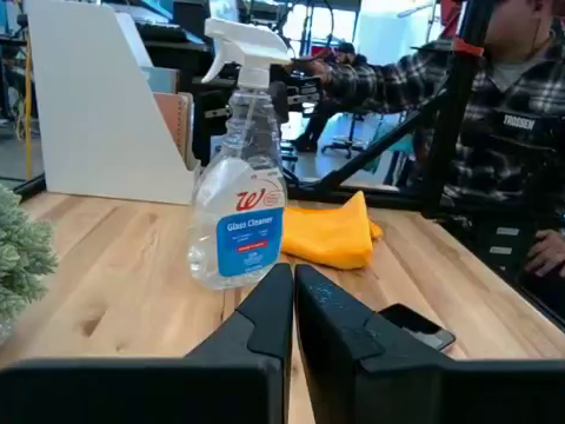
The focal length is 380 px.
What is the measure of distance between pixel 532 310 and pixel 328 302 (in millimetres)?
525

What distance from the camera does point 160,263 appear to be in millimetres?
473

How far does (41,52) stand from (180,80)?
0.722 feet

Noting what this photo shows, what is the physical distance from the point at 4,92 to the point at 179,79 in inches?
150.61

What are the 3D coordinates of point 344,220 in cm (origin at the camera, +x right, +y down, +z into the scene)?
(8.9, 1.3, 56.4)

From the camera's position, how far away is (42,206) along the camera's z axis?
1.891 feet

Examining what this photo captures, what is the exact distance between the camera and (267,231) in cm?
38.3

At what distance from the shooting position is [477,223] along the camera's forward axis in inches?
32.04

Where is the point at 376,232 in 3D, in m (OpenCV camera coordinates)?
(0.147, 0.033, 0.611)

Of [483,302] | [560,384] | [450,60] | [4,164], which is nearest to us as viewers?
[560,384]

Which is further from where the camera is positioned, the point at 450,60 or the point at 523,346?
the point at 450,60

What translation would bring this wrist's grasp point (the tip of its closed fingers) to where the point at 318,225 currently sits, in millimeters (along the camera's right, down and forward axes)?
(48, 0, 460)

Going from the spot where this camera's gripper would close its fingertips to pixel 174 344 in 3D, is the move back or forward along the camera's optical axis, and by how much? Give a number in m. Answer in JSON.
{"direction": "forward", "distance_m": 0.233}

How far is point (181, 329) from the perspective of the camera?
36.5cm

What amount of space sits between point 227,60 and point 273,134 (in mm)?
77

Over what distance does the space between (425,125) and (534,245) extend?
1.256 ft

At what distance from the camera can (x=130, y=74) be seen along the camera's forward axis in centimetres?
58.1

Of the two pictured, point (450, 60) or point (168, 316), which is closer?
point (168, 316)

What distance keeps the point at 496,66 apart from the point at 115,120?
29.70 inches

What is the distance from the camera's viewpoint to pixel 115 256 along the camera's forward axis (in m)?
0.472

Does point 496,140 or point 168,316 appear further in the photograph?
point 496,140

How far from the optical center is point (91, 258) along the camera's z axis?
18.02 inches

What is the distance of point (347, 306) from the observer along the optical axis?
0.078 m

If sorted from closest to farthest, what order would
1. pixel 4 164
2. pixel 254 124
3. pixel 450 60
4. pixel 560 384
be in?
pixel 560 384
pixel 254 124
pixel 450 60
pixel 4 164

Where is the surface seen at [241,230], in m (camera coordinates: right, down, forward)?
(-0.040, 0.018, 0.369)

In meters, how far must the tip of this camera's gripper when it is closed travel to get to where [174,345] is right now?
0.273

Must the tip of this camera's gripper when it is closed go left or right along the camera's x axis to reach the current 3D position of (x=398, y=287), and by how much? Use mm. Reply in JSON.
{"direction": "right", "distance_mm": 145}
